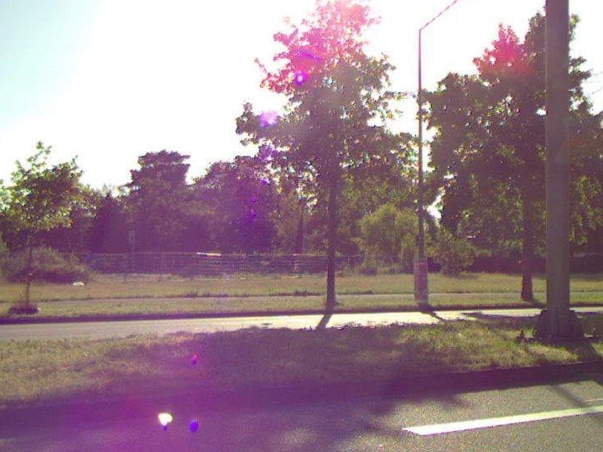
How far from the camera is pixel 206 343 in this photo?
10.3 metres

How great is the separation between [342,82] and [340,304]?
6.60 metres

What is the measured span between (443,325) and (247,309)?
1141 cm

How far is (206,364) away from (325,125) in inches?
699

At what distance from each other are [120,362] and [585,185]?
95.8 ft

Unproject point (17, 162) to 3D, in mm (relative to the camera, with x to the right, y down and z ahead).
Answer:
(-7587, -1636, 21492)

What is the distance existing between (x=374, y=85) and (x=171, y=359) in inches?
698

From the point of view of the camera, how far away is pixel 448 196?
104ft

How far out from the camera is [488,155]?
1251 inches

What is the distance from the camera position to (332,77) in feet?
83.8

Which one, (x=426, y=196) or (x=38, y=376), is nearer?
(x=38, y=376)

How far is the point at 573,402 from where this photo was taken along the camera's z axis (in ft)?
26.9

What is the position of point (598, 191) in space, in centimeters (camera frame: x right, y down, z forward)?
(1159, -130, 3350)

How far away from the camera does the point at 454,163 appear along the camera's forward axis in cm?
3099

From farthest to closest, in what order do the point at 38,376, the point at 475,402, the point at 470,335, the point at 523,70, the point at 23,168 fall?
the point at 523,70 → the point at 23,168 → the point at 470,335 → the point at 475,402 → the point at 38,376

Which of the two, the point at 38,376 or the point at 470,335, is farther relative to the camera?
the point at 470,335

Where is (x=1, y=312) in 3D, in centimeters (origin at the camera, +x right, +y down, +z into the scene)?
(-750, 208, 2006)

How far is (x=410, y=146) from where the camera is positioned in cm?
2828

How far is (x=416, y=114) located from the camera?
30.0m

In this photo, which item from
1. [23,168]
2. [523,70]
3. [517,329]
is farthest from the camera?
[523,70]

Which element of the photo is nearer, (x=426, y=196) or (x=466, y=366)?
(x=466, y=366)

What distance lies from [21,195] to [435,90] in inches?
692

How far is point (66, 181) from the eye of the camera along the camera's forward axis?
71.7 ft
